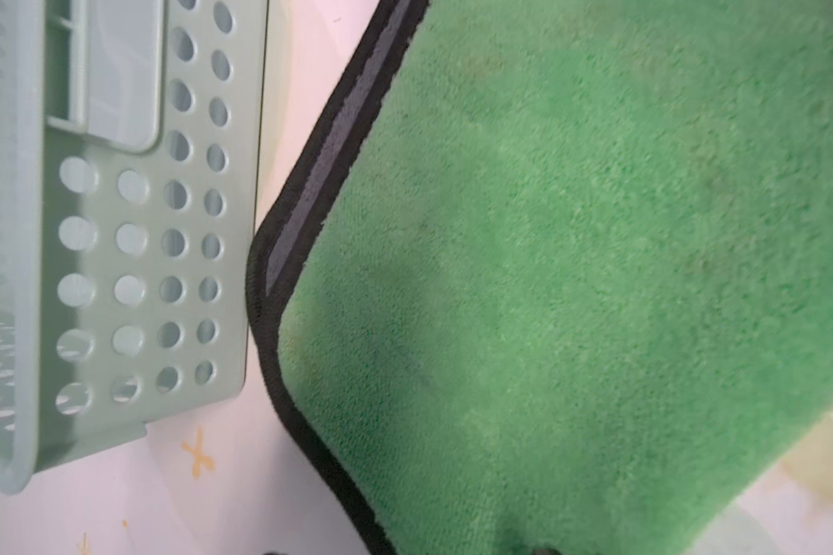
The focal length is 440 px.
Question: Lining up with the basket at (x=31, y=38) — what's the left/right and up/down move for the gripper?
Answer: left: 8.9 centimeters / up: 9.2 centimeters

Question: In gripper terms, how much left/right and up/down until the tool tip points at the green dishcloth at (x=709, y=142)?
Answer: right: 7.1 centimeters / up: 7.1 centimeters

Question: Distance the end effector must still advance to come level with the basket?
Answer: 5.4 centimeters

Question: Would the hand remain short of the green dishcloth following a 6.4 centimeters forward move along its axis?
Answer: no

